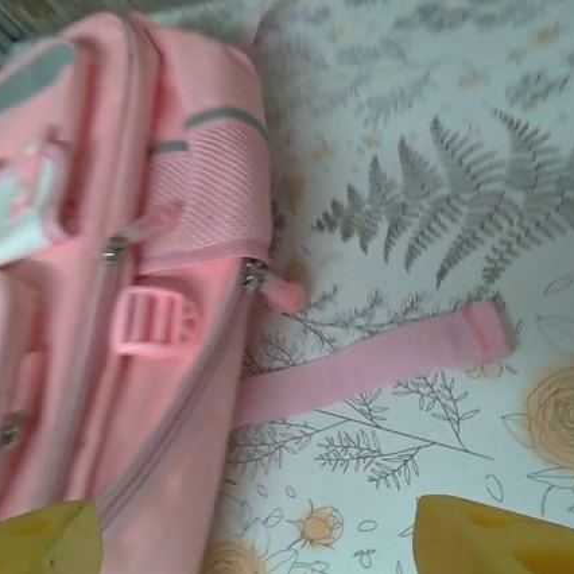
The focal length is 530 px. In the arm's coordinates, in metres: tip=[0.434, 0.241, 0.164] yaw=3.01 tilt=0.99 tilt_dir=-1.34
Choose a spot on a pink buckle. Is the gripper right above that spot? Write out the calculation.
Pink buckle: at (152, 322)
Where the gripper would land: (434, 552)
Gap right in the image ≈ -0.096 m
Gap up in the image ≈ 0.099 m
Image right, in the arm's axes = (cos(yaw), sin(yaw)) = (cos(3.01), sin(3.01)) = (-0.991, 0.131)
Image up, in the arm's axes = (-sin(yaw), cos(yaw)) = (-0.131, -0.991)
Move = gap right * image right + gap up * image up = -0.096 * (-0.991, 0.131) + 0.099 * (-0.131, -0.991) = (0.082, -0.111) m
Target = tip + move = (0.434, 0.241) + (0.082, -0.111) = (0.516, 0.130) m
Length of the move = sqrt(0.082^2 + (-0.111)^2) = 0.138 m
Lined up (within 0.02 m)? 0.138 >= 0.02, so no
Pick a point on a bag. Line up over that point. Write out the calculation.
Bag: at (19, 309)
Where the gripper would land: (434, 552)
Gap right in the image ≈ -0.157 m
Gap up in the image ≈ 0.111 m
Image right, in the arm's axes = (cos(yaw), sin(yaw)) = (cos(3.01), sin(3.01)) = (-0.991, 0.131)
Image up, in the arm's axes = (-sin(yaw), cos(yaw)) = (-0.131, -0.991)
Move = gap right * image right + gap up * image up = -0.157 * (-0.991, 0.131) + 0.111 * (-0.131, -0.991) = (0.141, -0.131) m
Target = tip + move = (0.434, 0.241) + (0.141, -0.131) = (0.575, 0.110) m
Length of the move = sqrt(0.141^2 + (-0.131)^2) = 0.192 m
Lined up already (within 0.02 m)? 0.192 >= 0.02, so no
